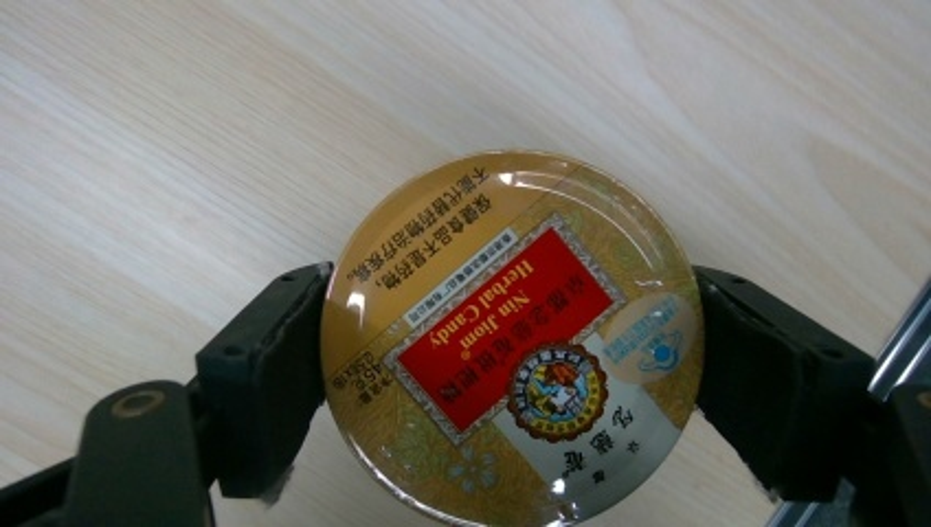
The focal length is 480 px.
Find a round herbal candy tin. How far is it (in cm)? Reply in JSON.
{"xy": [512, 337], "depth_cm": 7.5}
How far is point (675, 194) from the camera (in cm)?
14.6
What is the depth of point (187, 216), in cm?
13.9
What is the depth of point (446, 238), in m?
0.076
